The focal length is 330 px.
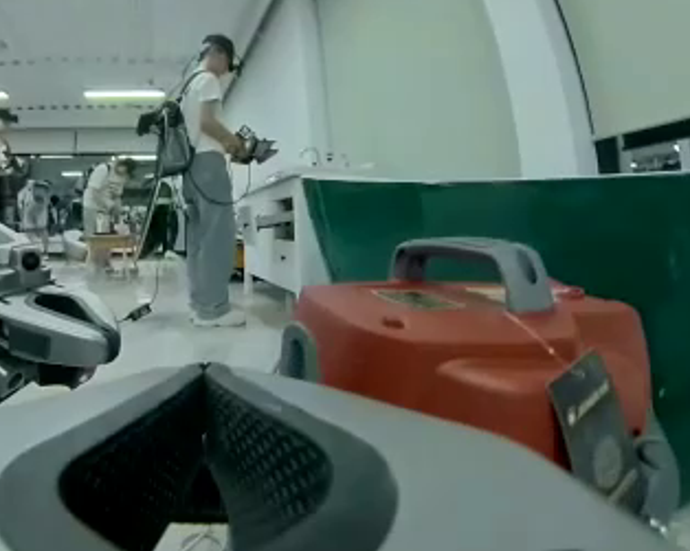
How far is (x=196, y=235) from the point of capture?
1438mm

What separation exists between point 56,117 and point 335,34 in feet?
14.121

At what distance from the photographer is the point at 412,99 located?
1.742 meters

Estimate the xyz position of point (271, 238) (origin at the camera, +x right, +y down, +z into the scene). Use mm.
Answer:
(-415, -210, 1900)

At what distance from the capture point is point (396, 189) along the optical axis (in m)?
0.672

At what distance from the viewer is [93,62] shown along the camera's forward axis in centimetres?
288.6

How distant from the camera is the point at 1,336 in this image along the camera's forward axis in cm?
15.8

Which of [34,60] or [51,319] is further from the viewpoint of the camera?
[34,60]

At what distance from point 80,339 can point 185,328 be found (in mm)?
1430

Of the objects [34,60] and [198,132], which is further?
[34,60]

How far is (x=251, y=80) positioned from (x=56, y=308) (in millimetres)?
3977

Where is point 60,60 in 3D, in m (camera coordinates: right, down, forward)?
(-3.505, -2.765, 2.583)

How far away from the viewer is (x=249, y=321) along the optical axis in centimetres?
168.2

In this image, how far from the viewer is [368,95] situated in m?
2.017

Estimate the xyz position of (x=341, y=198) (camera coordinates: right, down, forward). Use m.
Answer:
(-0.003, -0.179, 0.793)

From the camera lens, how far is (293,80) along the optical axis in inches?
97.50

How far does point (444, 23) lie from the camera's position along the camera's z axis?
1.429 metres

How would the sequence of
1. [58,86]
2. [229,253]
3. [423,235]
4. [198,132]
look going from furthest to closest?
[58,86]
[229,253]
[198,132]
[423,235]

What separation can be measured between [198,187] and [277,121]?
1.785m

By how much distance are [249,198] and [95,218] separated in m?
1.592

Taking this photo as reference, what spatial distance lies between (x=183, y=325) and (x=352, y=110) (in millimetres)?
1764

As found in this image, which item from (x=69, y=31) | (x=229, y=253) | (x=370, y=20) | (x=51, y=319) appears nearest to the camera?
(x=51, y=319)

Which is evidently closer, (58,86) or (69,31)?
(69,31)
